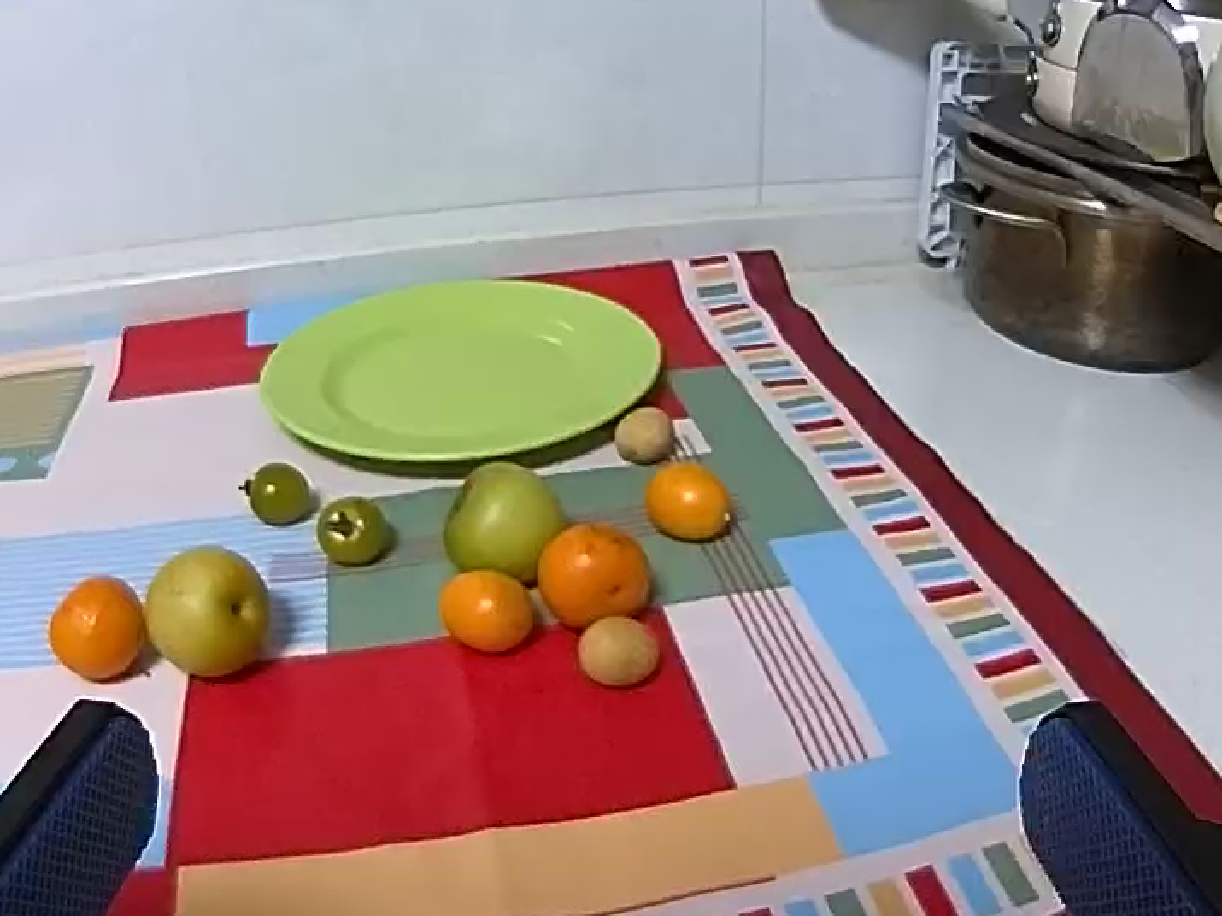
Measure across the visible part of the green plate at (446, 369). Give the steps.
Actual size ≈ 21.9 cm
Edge pixels: (262, 391), (658, 352)
Apparent size = √((658 − 262)² + (391 − 352)²) = 398 px
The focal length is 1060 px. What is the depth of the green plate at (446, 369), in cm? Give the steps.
Depth = focal length × actual size / apparent size = 1060 × 21.9 / 398 = 58.3 cm
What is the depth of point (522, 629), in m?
0.382
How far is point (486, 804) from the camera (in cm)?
32.2
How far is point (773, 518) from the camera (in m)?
0.467
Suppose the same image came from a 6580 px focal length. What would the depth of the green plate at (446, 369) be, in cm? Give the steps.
Depth = focal length × actual size / apparent size = 6580 × 21.9 / 398 = 362.1 cm
